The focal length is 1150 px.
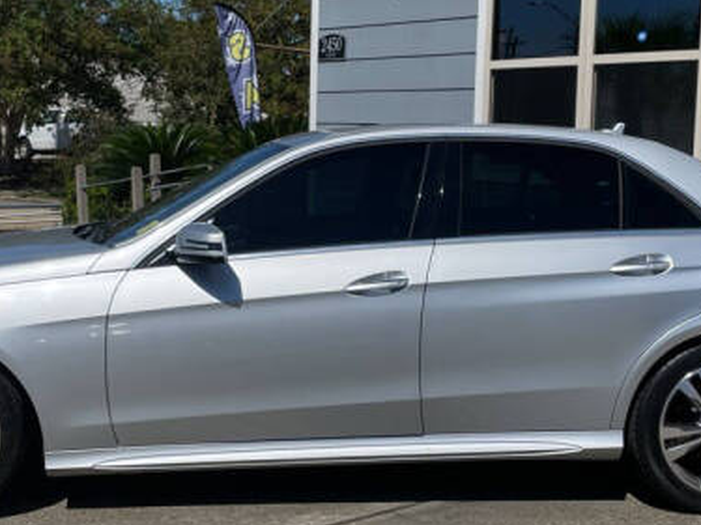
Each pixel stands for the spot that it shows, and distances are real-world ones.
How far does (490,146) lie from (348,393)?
1180mm

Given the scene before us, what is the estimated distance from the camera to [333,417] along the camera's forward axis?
14.4 ft

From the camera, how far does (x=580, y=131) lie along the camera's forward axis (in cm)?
486

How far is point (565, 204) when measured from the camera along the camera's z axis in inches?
183

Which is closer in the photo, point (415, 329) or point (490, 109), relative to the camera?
point (415, 329)

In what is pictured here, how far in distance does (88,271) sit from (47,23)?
2965 cm

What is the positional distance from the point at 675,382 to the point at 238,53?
9.85m

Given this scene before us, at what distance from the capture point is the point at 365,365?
14.3ft

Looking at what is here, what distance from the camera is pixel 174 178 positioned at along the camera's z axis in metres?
13.5

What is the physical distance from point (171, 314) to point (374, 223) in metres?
0.88

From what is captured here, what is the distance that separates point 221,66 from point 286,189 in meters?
27.3

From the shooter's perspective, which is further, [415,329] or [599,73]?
[599,73]

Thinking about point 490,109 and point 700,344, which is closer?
point 700,344

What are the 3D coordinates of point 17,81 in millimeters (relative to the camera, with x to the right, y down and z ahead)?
(-9318, -5080, 31677)

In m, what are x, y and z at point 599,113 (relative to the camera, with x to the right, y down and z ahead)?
(1.70, -1.02, 7.88)

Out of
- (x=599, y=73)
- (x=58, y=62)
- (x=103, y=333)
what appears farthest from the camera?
(x=58, y=62)

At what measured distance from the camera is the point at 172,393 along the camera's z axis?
4.27m

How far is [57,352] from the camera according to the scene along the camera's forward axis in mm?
4200

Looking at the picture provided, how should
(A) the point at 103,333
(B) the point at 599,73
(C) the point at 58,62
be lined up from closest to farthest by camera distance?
(A) the point at 103,333 → (B) the point at 599,73 → (C) the point at 58,62

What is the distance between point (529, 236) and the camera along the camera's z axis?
14.9ft

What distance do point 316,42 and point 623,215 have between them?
18.1 feet

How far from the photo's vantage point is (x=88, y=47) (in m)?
32.4

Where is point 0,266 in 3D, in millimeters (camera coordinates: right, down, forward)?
(-1328, 14, 4304)
